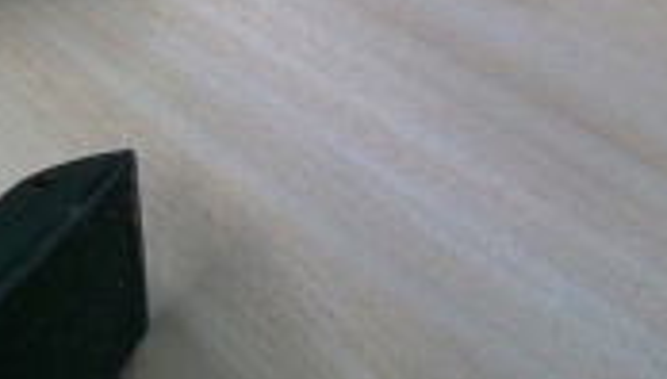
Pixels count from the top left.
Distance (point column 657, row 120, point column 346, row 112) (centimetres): 4.3
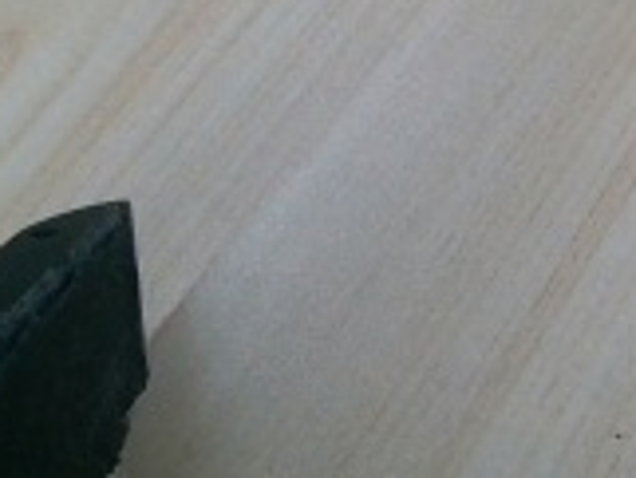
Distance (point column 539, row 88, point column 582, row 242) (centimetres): 2.5
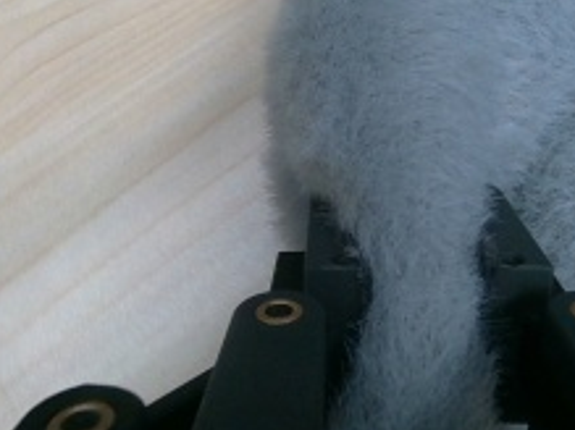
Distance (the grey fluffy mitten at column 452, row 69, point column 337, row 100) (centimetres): 1.9
